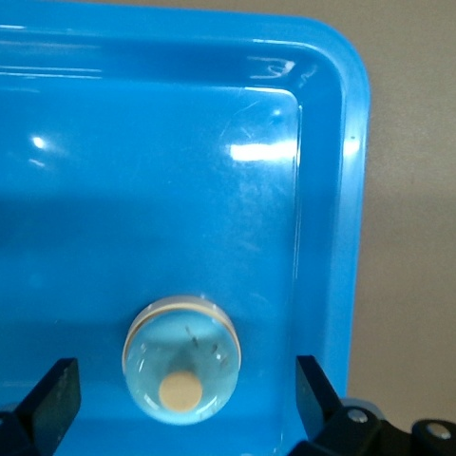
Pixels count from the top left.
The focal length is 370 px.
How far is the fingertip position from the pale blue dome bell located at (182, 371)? ~1.1 cm
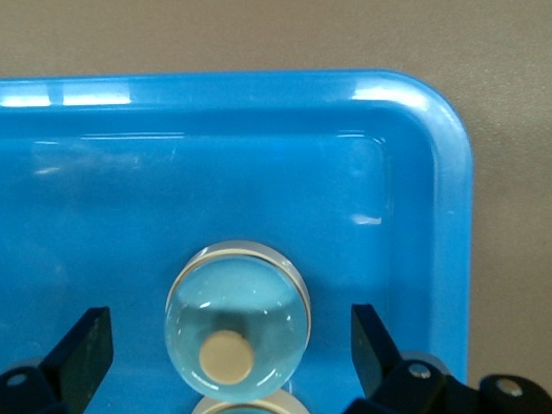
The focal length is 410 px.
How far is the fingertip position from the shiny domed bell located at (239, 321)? ~1.3 cm
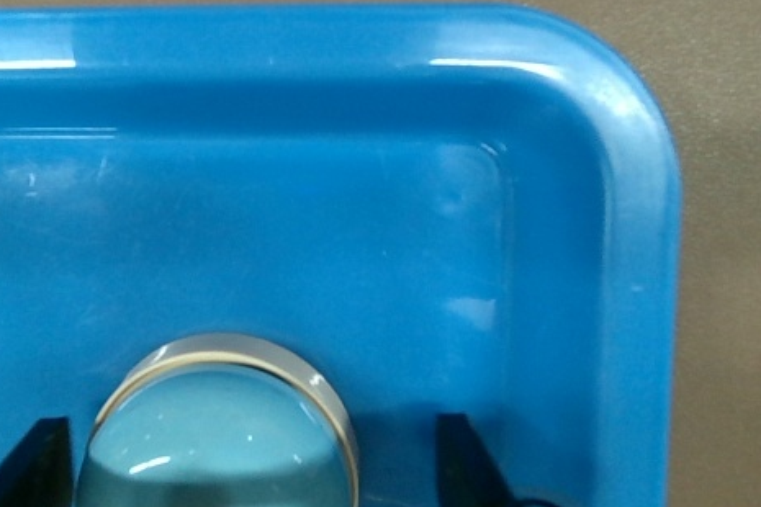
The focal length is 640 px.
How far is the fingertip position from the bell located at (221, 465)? ~4.3 cm
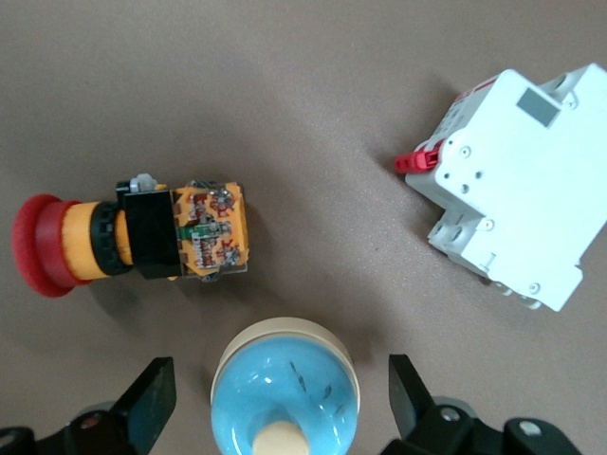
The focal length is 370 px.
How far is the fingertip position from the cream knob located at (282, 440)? ~4.0 cm
